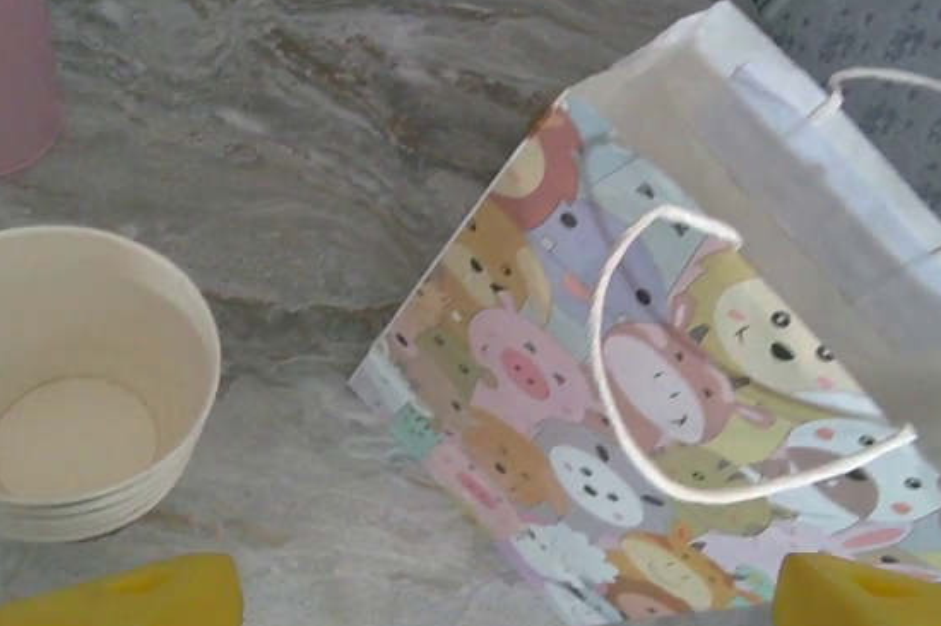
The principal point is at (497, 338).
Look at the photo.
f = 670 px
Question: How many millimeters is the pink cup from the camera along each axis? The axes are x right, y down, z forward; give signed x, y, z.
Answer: -244, -127, 325

